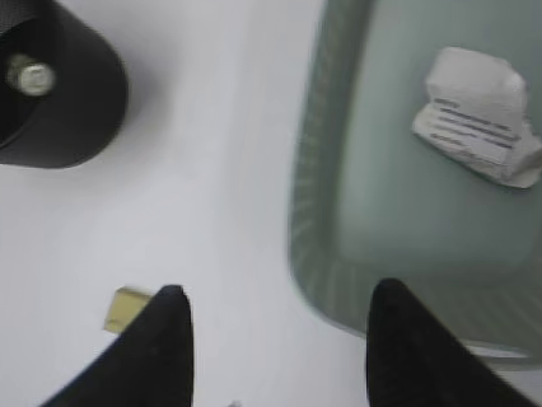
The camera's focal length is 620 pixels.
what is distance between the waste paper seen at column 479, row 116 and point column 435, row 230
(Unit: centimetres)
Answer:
6.4
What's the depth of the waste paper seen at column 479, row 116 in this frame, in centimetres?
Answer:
30.0
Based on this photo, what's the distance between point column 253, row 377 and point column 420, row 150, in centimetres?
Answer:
14.9
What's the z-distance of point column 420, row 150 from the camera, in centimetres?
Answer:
32.4
